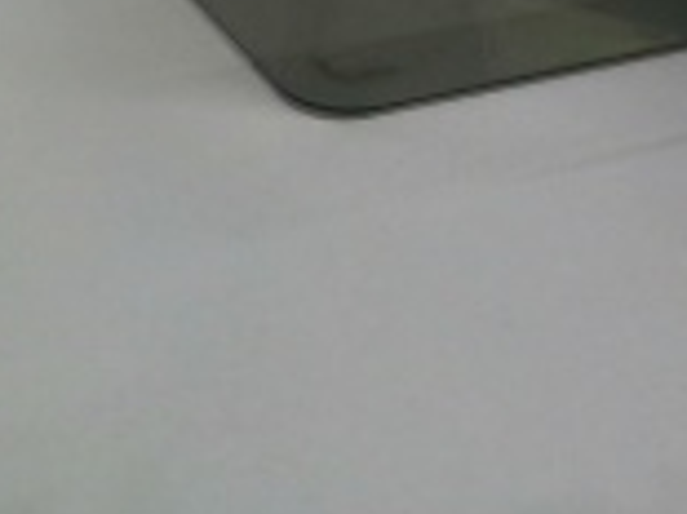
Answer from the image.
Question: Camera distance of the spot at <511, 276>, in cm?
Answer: 23.9

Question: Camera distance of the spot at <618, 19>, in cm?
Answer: 31.3

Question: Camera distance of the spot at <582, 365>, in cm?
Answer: 22.0

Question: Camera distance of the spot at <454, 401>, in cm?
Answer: 20.6

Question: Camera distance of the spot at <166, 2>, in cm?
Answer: 33.1

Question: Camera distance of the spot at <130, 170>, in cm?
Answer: 25.5

